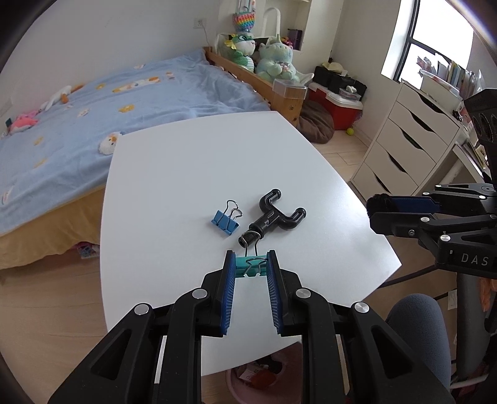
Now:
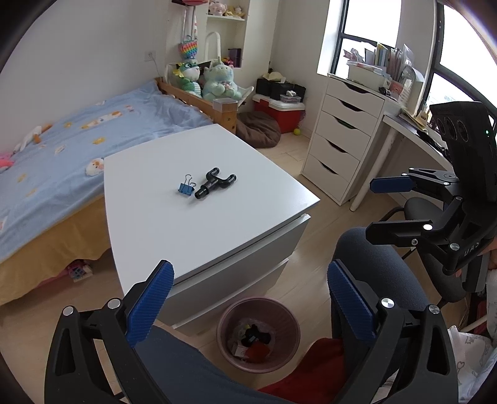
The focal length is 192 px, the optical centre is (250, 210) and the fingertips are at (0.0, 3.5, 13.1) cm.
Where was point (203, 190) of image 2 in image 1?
[254, 234]
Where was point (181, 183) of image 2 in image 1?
[219, 212]
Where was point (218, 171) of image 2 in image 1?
[279, 195]
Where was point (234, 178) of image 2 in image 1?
[303, 216]
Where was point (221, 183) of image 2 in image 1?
[283, 222]
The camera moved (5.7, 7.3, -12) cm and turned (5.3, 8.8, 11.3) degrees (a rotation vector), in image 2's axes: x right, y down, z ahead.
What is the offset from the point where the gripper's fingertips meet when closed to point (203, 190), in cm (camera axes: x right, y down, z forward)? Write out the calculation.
Match in image 1: (254, 234)
Lens distortion: small
With the camera's turn undone = (254, 234) rotated by (-5.3, -8.8, -11.3) degrees = (231, 254)
Parallax in y = 254 - 190 = 64 px
Pixels from centre = 254 - 210 = 44 px
Depth = (focal length · move down - pixels from centre · move ahead) / parallax = (192 · 7.3 - 44 · (-12)) / 64 = (1401.6 - (-528)) / 64 = 1929.6 / 64 = 30.1 cm
Right of the camera ≈ -7.7 cm
Down from the camera ≈ -3.2 cm
From the fingertips = (right, down, depth) - fingertips = (-7.7, -3.2, 30.1) - (0.0, 3.5, 13.1) = (-7.7, -6.7, 17.0) cm
If I closed now, would that point be between the fingertips? no
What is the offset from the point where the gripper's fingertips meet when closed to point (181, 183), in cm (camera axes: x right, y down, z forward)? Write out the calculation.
Match in image 1: (219, 212)
Lens distortion: small
With the camera's turn undone = (219, 212) rotated by (-5.3, -8.8, -11.3) degrees = (190, 239)
Parallax in y = 239 - 183 = 56 px
Pixels from centre = 239 - 210 = 29 px
Depth = (focal length · move down - pixels from centre · move ahead) / parallax = (192 · 7.3 - 29 · (-12)) / 56 = (1401.6 - (-348)) / 56 = 1749.6 / 56 = 31.2 cm
Right of the camera ≈ -11.9 cm
Down from the camera ≈ -4.6 cm
From the fingertips = (right, down, depth) - fingertips = (-11.9, -4.6, 31.2) - (0.0, 3.5, 13.1) = (-11.9, -8.1, 18.1) cm
If I closed now, would that point be between the fingertips? no
